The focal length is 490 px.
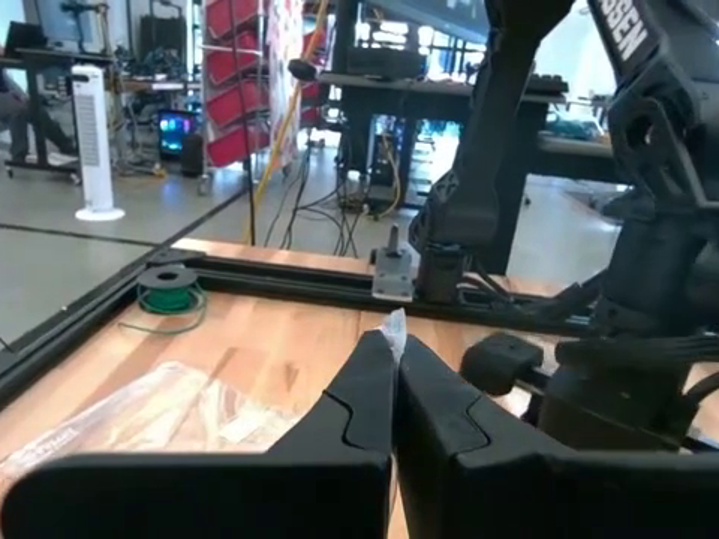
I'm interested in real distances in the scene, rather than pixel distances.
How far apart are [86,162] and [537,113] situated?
3.109 m

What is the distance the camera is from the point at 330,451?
57 millimetres

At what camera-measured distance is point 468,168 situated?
524 millimetres

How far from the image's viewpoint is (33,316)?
1961mm

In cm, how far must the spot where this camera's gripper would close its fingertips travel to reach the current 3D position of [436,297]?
50.8

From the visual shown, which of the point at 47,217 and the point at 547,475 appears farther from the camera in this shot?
the point at 47,217

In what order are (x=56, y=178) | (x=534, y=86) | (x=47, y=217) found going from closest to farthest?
(x=534, y=86) → (x=47, y=217) → (x=56, y=178)

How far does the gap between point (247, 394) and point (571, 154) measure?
2.600 ft

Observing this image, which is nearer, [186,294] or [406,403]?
[406,403]

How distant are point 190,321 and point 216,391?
139mm

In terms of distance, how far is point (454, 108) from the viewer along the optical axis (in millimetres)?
931

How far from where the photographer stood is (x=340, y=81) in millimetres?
939

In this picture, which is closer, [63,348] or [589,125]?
[63,348]

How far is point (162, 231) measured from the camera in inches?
121.96

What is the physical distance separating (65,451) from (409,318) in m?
0.384

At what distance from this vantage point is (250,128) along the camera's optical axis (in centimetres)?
368.4

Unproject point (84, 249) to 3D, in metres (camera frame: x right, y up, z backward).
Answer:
(-1.563, 0.116, -2.694)

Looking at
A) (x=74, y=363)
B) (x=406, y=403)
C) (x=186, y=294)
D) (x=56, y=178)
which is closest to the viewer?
(x=406, y=403)

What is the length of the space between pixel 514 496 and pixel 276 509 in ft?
0.076

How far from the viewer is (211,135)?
374.4 centimetres

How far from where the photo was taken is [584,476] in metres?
0.036

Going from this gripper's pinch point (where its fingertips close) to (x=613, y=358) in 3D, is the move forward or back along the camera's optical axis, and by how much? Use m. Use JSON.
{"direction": "forward", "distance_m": 0.149}

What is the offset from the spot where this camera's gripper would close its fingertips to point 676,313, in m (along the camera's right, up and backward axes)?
(0.158, -0.003, -0.146)

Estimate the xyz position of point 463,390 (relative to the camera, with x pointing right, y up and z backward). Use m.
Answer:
(0.016, -0.019, -0.076)

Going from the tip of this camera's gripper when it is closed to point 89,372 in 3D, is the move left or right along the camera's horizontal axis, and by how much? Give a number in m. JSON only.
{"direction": "left", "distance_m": 0.254}

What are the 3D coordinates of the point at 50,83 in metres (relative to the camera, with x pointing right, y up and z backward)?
(-2.423, 1.461, -3.698)

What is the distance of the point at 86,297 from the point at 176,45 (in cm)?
307.1
